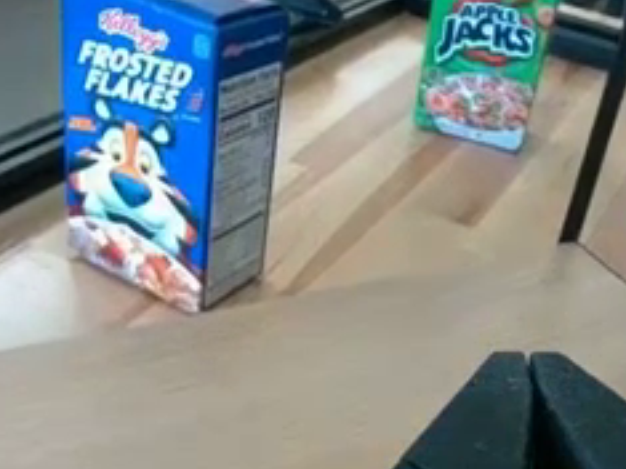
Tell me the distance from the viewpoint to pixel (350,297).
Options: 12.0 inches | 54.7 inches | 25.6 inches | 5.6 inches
12.0 inches
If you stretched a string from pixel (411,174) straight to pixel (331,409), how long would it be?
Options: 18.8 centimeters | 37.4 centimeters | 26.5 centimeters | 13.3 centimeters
26.5 centimeters
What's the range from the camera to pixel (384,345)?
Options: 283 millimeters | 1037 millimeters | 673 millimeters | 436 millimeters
283 millimeters
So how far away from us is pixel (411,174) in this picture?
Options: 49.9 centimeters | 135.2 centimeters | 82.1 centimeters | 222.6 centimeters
49.9 centimeters
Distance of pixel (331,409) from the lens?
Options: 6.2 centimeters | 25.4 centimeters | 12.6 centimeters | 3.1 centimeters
25.4 centimeters
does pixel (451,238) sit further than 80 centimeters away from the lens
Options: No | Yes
No
